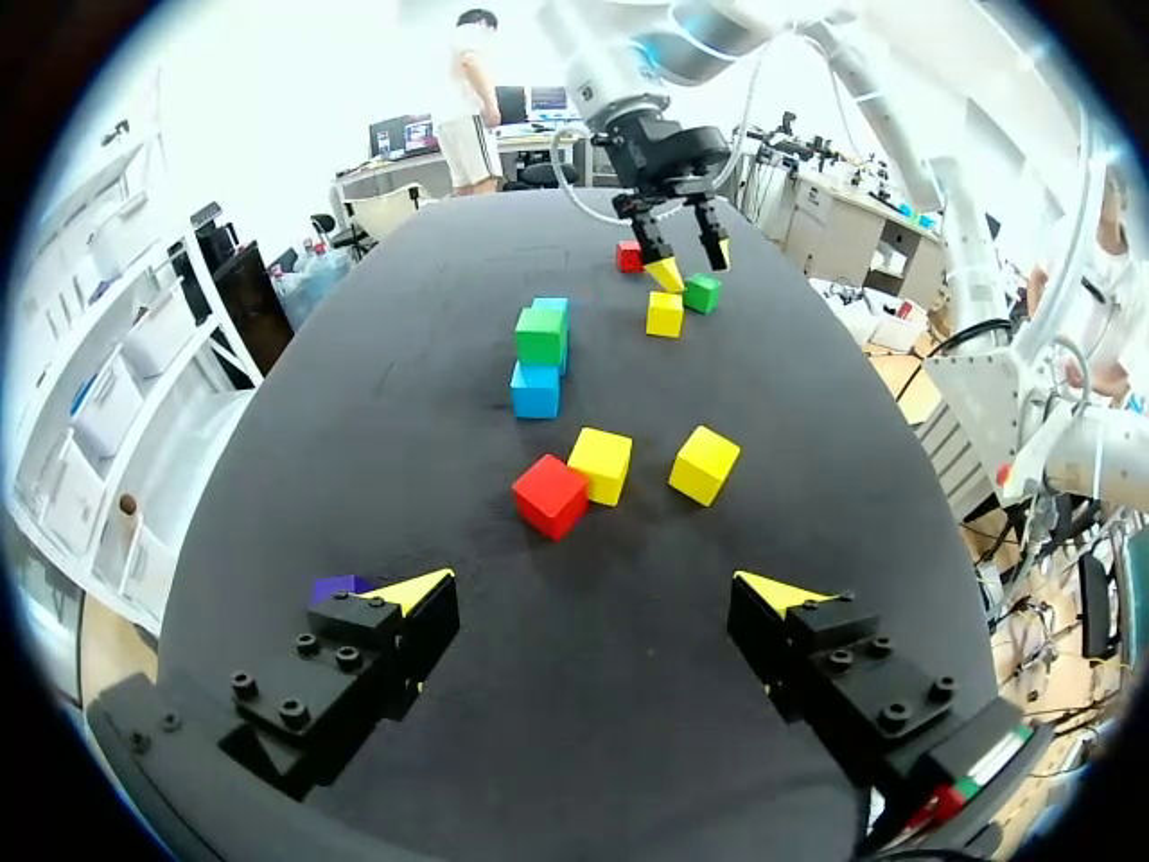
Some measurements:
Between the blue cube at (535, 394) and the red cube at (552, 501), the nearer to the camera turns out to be the red cube.
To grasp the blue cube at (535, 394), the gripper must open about 3.2 cm.
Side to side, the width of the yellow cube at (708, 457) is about 3.1 cm.
